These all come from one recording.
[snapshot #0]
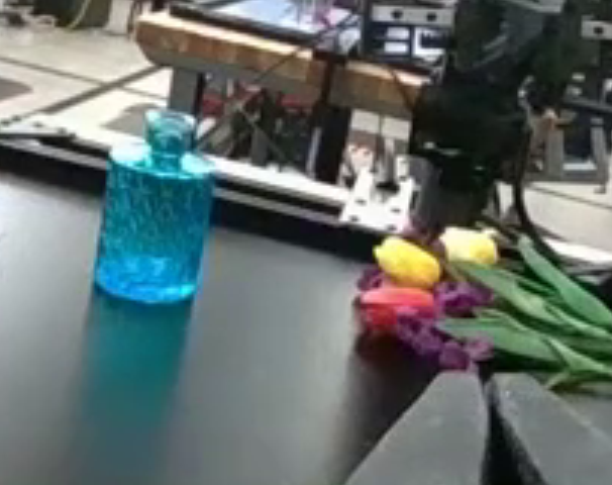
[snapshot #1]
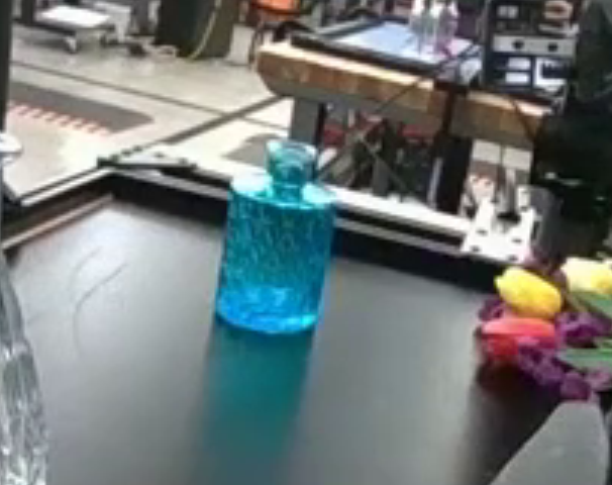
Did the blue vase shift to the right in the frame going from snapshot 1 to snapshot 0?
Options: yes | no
no

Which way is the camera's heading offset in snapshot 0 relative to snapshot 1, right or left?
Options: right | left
right

